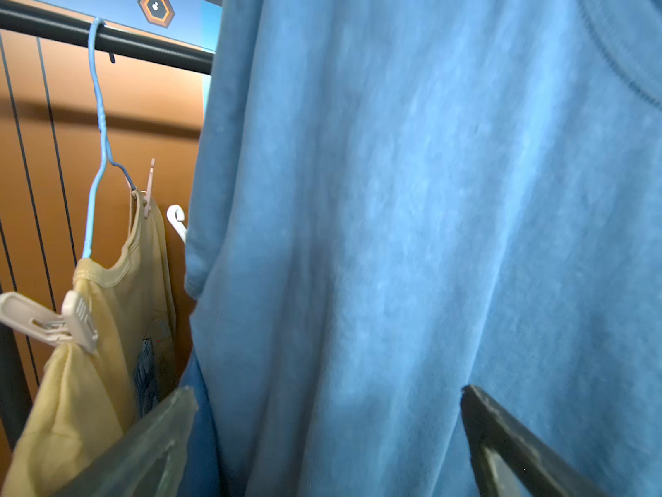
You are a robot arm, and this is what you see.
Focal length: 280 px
Is the white clothespin located at (x=17, y=311) left or right of the gripper, and by how much in cm? Number only. Positive means right. Answer: -16.0
Along the approach vector, what's the offset from the TCP to the white clothespin located at (x=17, y=311) in cm? Number only. Answer: 5.0
